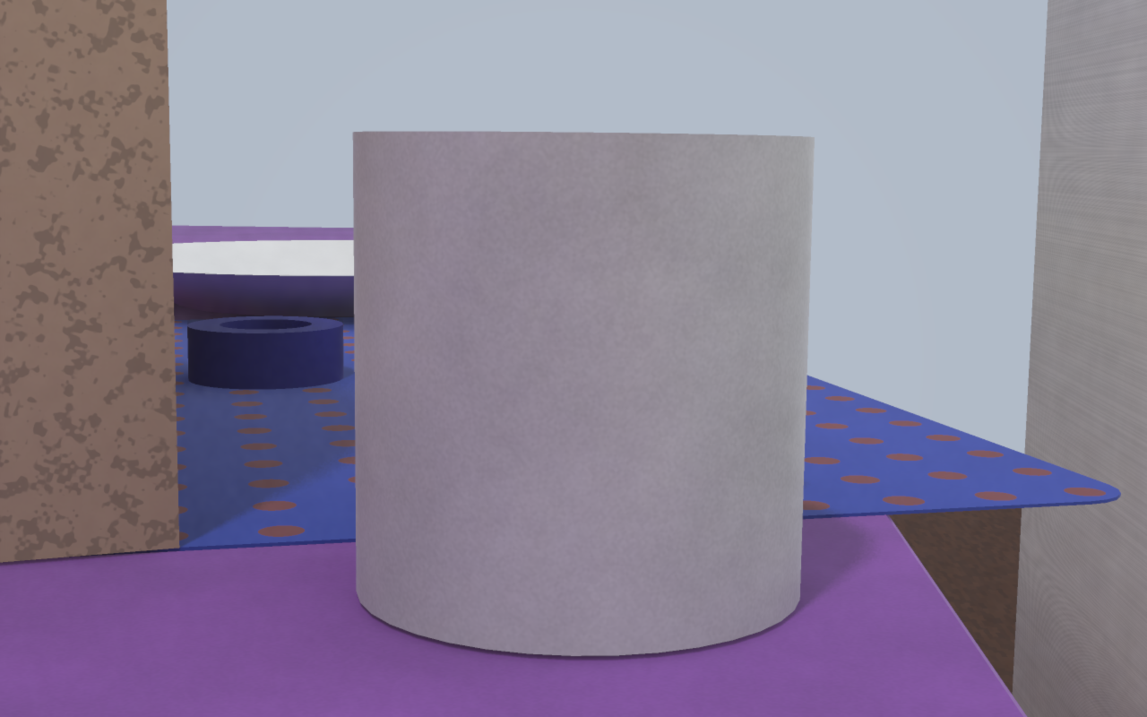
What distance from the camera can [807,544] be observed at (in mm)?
324

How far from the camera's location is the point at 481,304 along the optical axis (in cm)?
24.4

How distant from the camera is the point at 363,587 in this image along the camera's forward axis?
273 millimetres

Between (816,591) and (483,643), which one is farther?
(816,591)

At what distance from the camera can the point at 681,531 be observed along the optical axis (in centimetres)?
24.9

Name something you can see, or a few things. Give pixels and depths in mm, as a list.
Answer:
- mug [581, 385]: 242 mm

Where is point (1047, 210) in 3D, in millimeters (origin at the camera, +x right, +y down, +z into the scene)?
(471, -147, 1530)

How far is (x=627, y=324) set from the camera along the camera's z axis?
24.1 centimetres

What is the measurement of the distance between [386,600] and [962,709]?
3.82 inches

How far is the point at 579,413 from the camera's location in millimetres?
243

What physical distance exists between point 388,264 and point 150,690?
0.252 ft

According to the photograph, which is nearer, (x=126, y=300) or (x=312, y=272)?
(x=126, y=300)

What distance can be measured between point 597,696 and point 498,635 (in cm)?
2.5

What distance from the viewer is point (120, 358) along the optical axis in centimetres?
30.3

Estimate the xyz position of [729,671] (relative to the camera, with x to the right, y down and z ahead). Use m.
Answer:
(0.025, 0.050, 0.244)

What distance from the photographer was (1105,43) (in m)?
1.35

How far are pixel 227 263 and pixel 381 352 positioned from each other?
25.98 inches

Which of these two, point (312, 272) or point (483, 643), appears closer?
point (483, 643)
